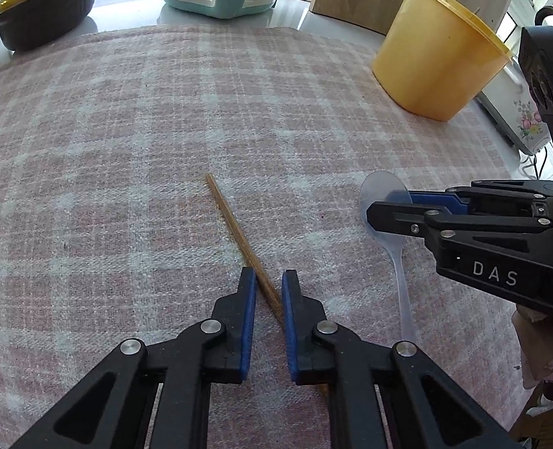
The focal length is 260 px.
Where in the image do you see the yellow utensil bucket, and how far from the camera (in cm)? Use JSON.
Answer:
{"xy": [437, 55], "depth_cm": 17.4}

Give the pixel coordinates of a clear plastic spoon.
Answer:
(395, 249)

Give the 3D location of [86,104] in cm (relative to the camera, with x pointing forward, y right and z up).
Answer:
(14.1, -14.3, 8.9)

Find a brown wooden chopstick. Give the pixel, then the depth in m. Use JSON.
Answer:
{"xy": [238, 235], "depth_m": 0.136}

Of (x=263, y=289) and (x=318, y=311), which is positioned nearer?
(x=318, y=311)

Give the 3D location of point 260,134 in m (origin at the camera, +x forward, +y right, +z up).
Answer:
(0.169, -0.011, 0.062)

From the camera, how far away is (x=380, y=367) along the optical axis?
0.066m

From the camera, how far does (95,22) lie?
19.4 cm

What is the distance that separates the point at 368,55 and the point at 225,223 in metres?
0.320

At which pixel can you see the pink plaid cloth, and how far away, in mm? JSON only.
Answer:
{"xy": [118, 155], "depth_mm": 134}

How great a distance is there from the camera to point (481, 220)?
0.091 meters

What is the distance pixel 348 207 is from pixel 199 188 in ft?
0.308

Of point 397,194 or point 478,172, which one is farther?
point 478,172

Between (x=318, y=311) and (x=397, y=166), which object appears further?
(x=397, y=166)

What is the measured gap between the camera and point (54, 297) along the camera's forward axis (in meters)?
0.093

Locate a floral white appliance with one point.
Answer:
(519, 118)

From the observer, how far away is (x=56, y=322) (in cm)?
8.8

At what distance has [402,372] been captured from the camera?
0.059 metres

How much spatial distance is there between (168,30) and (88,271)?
0.254 meters

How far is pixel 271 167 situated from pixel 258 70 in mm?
110

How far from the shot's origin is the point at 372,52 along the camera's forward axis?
0.302m

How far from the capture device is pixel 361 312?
0.449 feet
